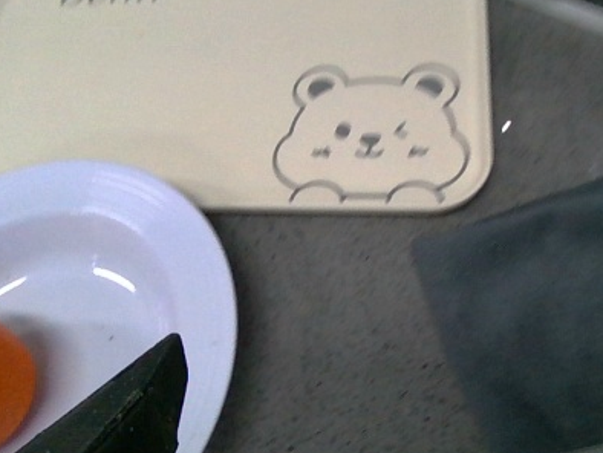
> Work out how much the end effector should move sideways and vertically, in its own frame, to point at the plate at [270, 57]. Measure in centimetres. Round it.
left by 8 cm, down by 4 cm
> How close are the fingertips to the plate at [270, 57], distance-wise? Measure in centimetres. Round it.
34 cm
